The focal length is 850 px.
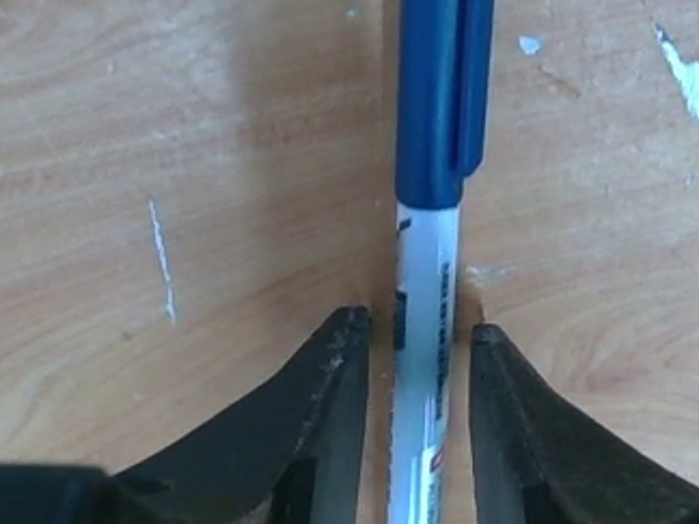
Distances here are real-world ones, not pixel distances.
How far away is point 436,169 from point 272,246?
0.107ft

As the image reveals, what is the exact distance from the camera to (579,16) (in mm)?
128

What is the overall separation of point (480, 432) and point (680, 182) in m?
0.055

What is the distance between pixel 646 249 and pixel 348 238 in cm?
5.2

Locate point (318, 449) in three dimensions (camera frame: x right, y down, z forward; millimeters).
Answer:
(-3, 20, 94)

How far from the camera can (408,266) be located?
0.458 feet

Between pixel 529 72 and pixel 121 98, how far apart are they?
0.065 metres

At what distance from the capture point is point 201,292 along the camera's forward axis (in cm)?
15.0

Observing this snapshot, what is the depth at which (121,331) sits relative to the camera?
15.3 centimetres

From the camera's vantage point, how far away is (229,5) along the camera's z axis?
0.129 meters

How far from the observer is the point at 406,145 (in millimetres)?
131

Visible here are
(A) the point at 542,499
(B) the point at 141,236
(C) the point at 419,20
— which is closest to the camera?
(A) the point at 542,499

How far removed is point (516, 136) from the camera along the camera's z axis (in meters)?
0.137

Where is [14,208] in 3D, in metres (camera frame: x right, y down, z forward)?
(-0.055, -0.009, 0.143)

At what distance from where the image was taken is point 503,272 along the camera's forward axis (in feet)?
0.483

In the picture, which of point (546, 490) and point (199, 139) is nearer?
point (546, 490)

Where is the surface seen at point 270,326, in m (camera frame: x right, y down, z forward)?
(-0.014, 0.011, 0.153)

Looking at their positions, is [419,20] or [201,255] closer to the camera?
[419,20]

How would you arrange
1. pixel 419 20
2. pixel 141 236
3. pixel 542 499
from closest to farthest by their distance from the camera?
pixel 542 499
pixel 419 20
pixel 141 236

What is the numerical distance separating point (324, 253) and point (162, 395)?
42mm

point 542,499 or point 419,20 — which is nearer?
point 542,499

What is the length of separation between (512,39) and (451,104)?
0.015 m

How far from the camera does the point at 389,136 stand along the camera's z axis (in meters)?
0.137
